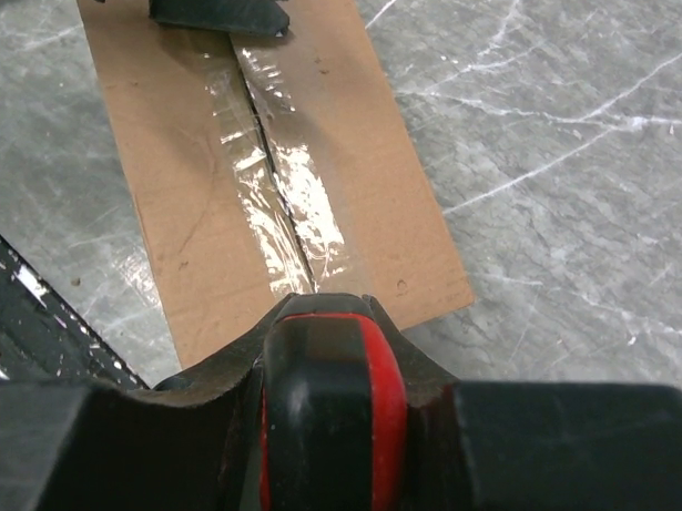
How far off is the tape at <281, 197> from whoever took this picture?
The camera is 246 millimetres from the tape at <281, 197>.
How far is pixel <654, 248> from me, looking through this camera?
352 millimetres or so.
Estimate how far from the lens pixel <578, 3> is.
I'd say 385 millimetres.
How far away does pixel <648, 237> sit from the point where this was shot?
353 millimetres.
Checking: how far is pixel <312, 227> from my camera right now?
Estimated at 243 millimetres.
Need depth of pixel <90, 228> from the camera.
Its depth is about 346 millimetres.
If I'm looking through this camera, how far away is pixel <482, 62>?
374 millimetres, roughly.
